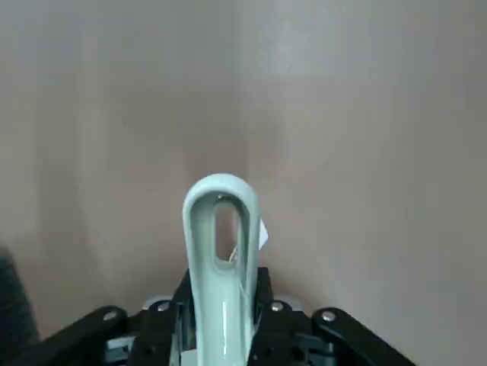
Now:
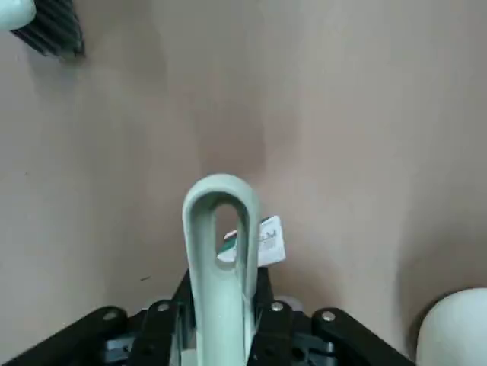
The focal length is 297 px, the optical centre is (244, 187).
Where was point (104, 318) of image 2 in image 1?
on the gripper
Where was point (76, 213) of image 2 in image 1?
out of view
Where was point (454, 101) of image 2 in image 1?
out of view
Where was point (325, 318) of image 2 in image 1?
on the gripper
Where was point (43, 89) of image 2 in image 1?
out of view
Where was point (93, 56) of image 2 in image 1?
out of view
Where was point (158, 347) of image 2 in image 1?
on the gripper
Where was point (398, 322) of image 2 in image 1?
out of view
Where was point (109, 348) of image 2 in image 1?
on the gripper
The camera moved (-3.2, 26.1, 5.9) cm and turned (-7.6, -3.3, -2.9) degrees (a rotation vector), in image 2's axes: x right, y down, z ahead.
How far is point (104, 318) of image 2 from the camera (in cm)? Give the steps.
Same point in image 1: it moves with the camera, so can't triangulate
Estimated depth ≈ 10.0 cm
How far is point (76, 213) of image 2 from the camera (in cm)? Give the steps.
Same point in image 1: out of view, so can't triangulate
Estimated depth ≈ 27.5 cm
